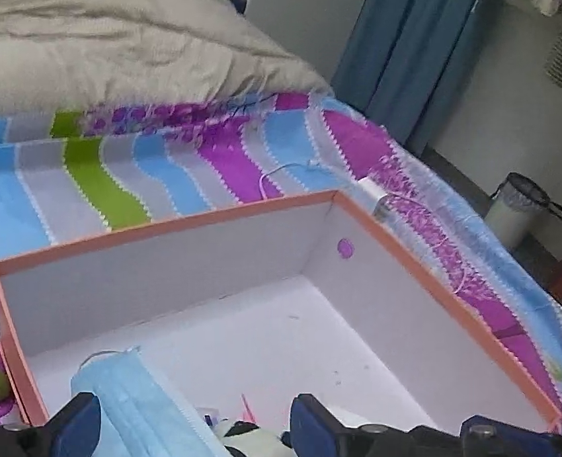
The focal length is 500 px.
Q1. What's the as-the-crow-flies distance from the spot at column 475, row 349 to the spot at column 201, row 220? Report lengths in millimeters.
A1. 265 mm

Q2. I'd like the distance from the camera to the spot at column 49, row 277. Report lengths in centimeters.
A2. 33.4 cm

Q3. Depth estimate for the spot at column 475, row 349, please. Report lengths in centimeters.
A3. 40.8 cm

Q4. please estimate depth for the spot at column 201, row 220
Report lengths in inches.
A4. 16.1 in

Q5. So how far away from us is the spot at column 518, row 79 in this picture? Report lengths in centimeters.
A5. 204.8 cm

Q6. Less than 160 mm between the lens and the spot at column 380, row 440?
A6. yes

